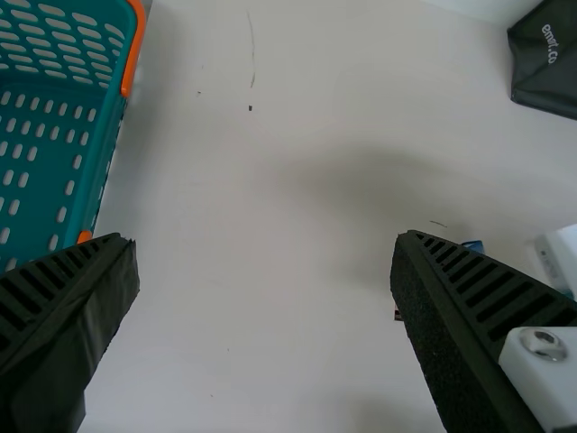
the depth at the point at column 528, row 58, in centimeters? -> It's 46.6 centimeters away.
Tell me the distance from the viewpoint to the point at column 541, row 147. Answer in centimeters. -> Depth: 47.4 centimeters.
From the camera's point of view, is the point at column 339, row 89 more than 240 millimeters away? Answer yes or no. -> Yes.
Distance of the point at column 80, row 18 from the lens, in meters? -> That's 0.375 meters.
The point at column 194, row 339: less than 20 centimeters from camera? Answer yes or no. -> No.
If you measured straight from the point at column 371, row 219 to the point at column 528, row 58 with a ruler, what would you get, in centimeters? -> I'd say 32.0 centimeters.
